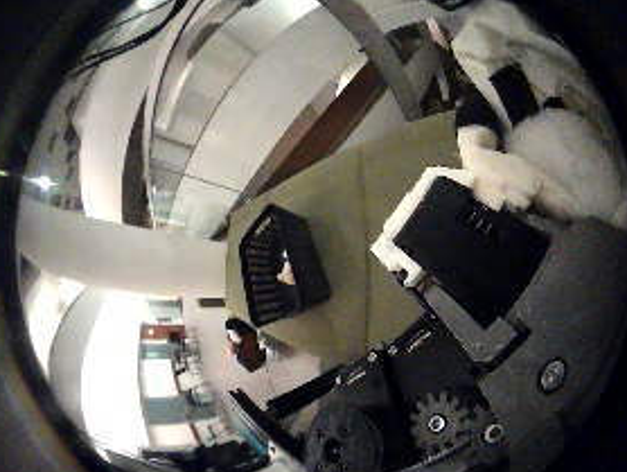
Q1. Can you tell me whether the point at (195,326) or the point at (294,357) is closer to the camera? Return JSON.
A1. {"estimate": "point at (294,357)"}

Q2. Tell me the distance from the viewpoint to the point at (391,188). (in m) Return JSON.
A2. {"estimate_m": 0.44}

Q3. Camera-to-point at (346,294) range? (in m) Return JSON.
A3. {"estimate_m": 0.48}

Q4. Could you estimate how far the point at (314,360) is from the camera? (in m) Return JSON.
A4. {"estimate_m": 1.06}

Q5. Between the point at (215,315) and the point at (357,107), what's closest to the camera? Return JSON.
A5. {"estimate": "point at (215,315)"}

